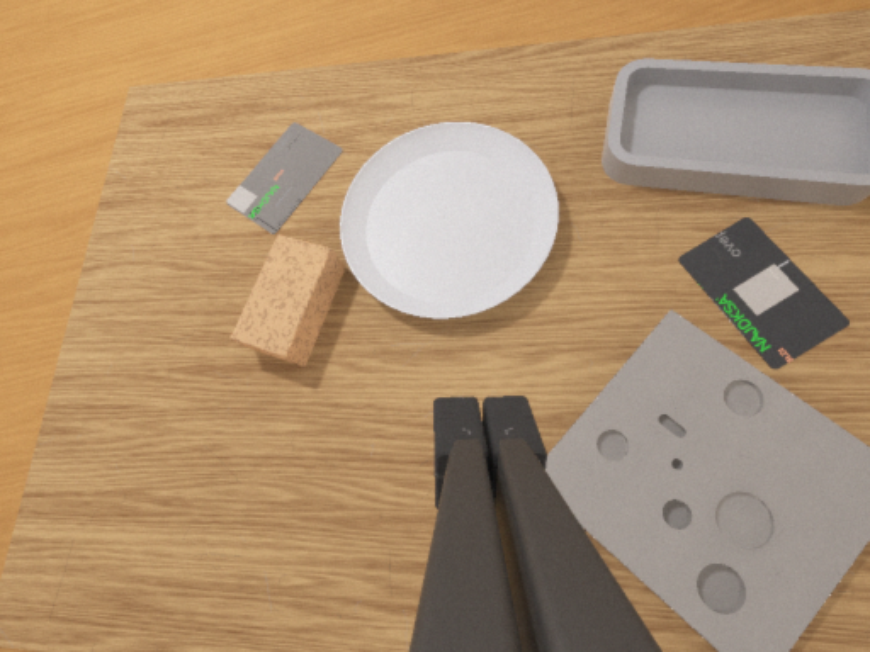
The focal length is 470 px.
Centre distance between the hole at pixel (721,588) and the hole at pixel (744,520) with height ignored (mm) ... 37
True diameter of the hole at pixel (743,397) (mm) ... 21
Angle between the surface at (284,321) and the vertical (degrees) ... 90
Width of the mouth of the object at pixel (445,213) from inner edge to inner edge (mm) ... 145
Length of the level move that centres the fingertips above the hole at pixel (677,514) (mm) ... 99
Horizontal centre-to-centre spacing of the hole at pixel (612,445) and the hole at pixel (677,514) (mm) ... 46
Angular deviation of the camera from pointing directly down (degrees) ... 19
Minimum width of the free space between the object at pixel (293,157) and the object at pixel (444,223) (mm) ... 38
